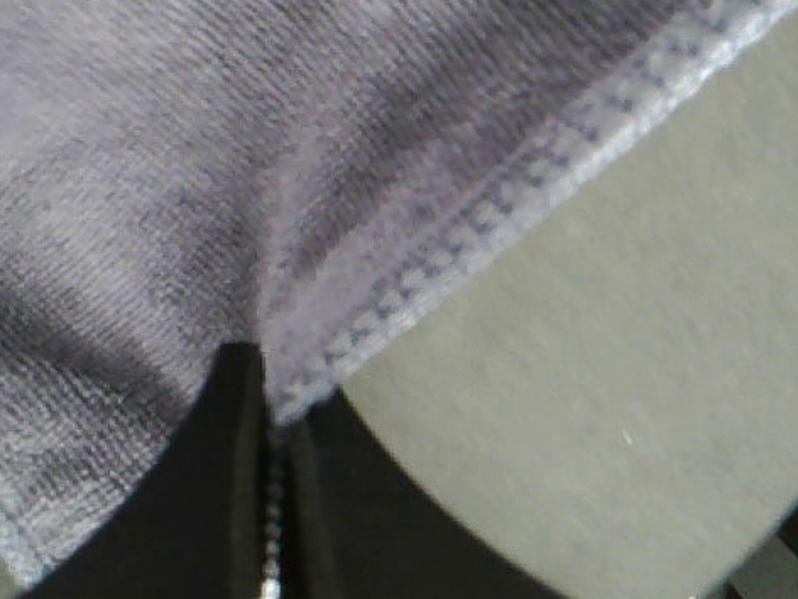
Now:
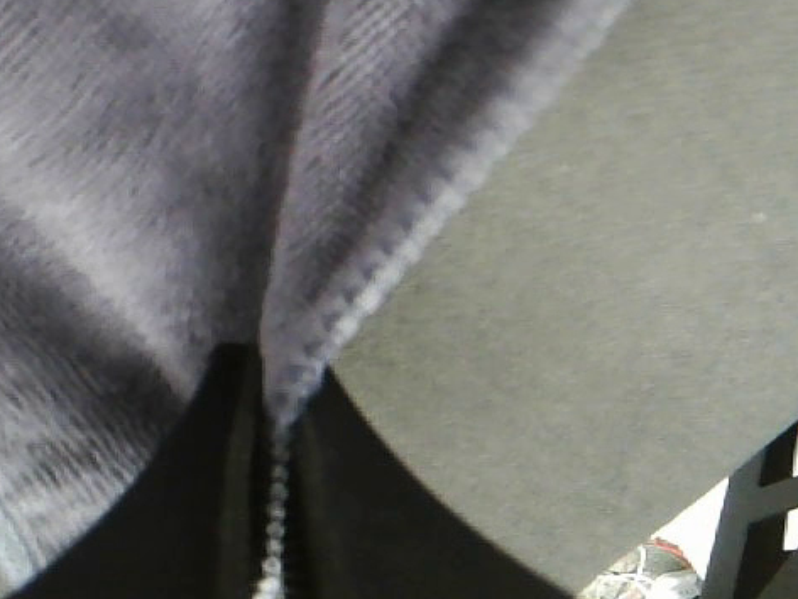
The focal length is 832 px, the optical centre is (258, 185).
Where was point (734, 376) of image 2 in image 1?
[631, 553]
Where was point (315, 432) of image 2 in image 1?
on the gripper
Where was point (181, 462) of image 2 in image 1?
on the gripper
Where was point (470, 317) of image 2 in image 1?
hidden
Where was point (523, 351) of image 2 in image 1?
hidden
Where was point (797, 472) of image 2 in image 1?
out of view
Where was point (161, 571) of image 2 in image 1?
on the gripper
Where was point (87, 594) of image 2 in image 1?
on the gripper
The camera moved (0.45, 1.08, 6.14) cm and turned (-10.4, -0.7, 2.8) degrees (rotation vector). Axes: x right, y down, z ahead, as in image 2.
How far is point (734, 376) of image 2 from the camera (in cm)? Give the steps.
Match in image 1: (631, 553)
Lens distortion: small
With the camera's turn undone = (631, 553) rotated by (10.4, 0.7, -2.8) degrees = (634, 368)
Shift in x = 634 - 734 = -100 px
Pixels from centre = 634 - 258 = 376 px
Depth = (focal length * move right - pixels from centre * move ahead) / shift = (832 * 0.45 - 376 * 6.14) / (-100) = (374.4 - 2308.64) / (-100) = -1934.24 / (-100) = 19.3 cm
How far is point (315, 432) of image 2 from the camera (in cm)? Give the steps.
Match in image 1: it moves with the camera, so can't triangulate
Depth ≈ 9.0 cm
